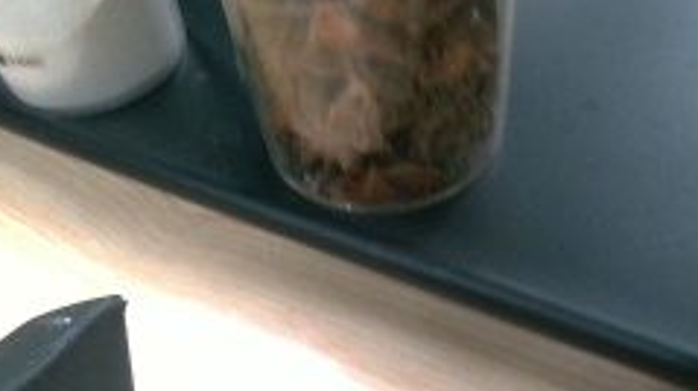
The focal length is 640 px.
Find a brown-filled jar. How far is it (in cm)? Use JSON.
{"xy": [369, 56], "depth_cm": 12.7}
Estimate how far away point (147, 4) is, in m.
0.177
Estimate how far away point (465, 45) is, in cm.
13.2
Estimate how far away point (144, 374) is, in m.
0.147
